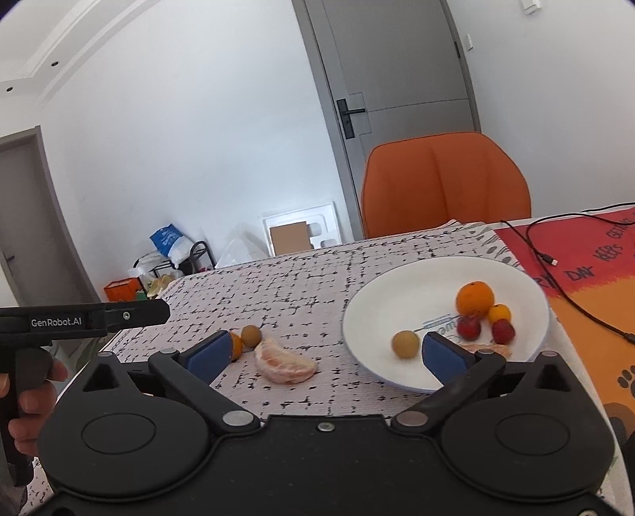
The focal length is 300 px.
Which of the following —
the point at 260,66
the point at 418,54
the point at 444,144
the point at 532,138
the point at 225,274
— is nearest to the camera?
the point at 225,274

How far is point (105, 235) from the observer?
2090mm

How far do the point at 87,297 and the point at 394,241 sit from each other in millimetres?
2900

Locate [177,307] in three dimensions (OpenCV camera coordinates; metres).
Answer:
(-0.280, 0.085, 0.506)

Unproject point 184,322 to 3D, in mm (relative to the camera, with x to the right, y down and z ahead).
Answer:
(-231, 99, 439)

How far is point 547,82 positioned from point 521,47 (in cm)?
20.2

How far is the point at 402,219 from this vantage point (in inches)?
29.13

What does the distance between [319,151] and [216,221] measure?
2.779 ft

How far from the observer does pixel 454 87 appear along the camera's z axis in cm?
137.3

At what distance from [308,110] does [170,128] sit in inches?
37.79

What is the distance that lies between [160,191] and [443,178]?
1912 mm

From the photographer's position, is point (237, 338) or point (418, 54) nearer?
point (237, 338)

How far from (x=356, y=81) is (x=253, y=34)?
714 mm

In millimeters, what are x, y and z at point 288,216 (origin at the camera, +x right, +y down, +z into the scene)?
(-232, -280, 1825)

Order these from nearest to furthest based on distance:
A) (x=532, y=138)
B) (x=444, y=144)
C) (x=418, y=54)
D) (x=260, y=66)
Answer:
(x=444, y=144) → (x=532, y=138) → (x=418, y=54) → (x=260, y=66)

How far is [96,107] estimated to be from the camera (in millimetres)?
1594

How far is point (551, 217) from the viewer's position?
1.494 feet

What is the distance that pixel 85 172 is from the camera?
1.844 metres

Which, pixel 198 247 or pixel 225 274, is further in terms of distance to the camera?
pixel 198 247

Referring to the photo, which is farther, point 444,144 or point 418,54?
point 418,54

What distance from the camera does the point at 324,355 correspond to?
0.305m

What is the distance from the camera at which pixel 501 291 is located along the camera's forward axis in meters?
0.282

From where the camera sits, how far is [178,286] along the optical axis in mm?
602
